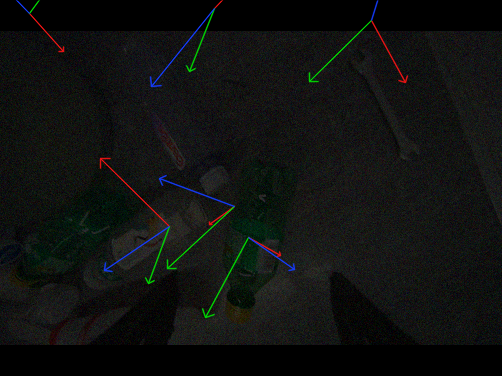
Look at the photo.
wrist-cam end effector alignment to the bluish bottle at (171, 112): left by 9 centimeters, up by 7 centimeters
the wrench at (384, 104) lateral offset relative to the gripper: right by 15 centimeters
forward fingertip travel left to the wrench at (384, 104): 17 centimeters
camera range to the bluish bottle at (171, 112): 19 centimeters
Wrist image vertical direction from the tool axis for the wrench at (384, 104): up
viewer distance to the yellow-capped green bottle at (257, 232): 17 centimeters
